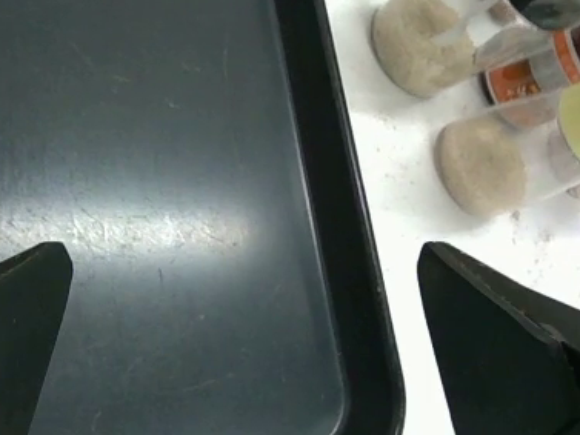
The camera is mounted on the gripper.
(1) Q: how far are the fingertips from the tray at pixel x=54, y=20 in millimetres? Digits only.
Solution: 155
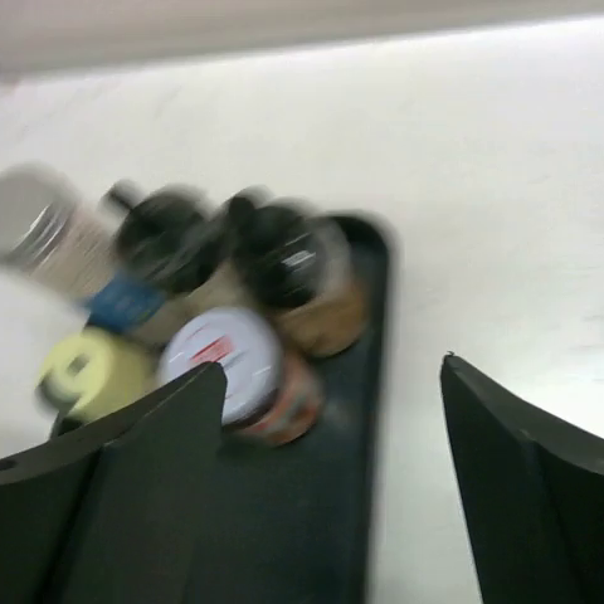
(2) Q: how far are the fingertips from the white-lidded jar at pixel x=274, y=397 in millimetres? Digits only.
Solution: 127
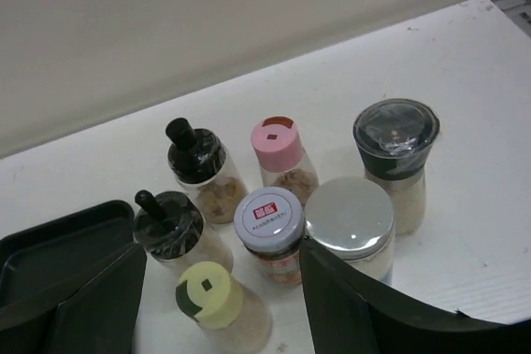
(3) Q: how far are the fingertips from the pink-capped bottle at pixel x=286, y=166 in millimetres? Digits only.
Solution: 225
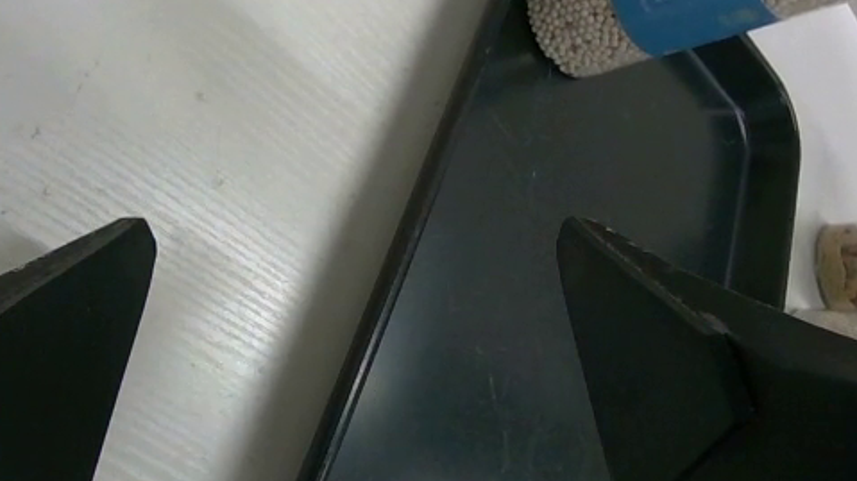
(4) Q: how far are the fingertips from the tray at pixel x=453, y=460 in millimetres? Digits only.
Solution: 129
